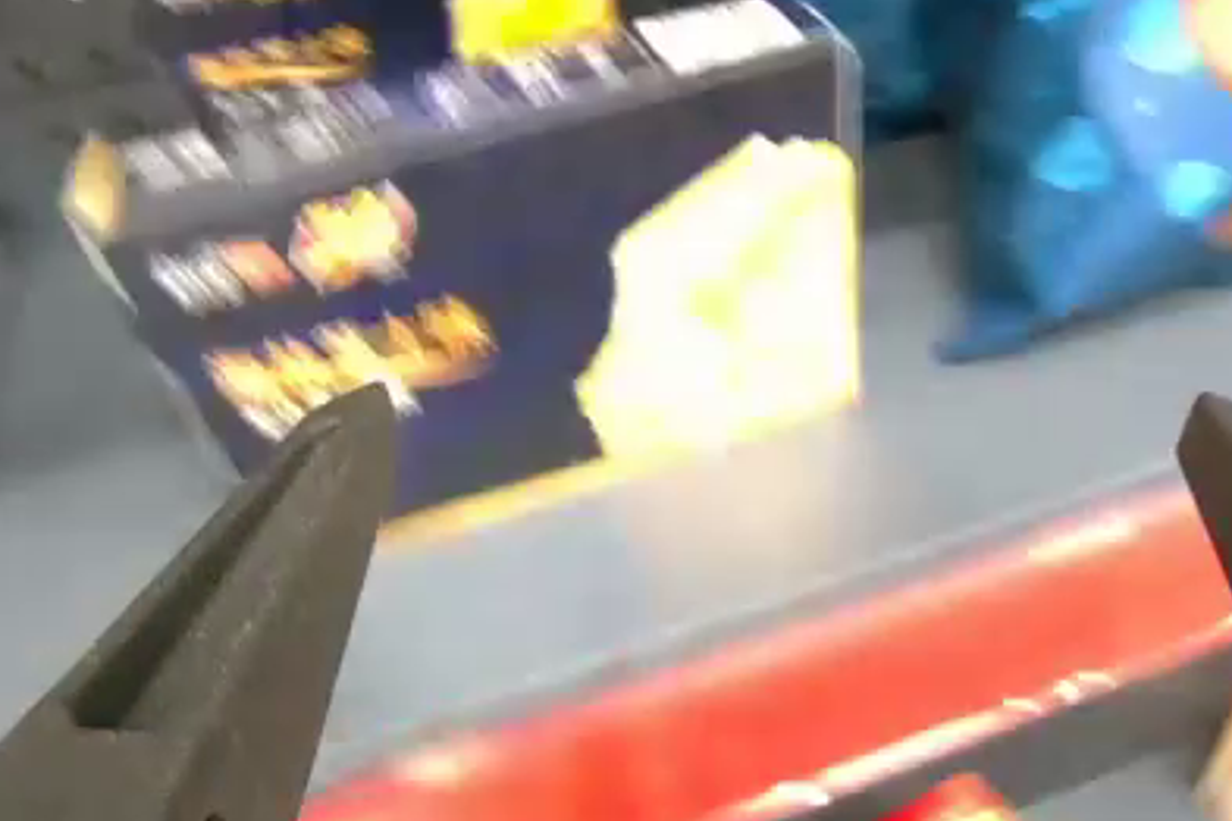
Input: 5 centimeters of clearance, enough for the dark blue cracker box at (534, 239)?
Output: no
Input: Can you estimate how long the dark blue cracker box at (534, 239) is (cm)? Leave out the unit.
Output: 16.3
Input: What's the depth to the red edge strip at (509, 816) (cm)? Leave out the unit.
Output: 23.8
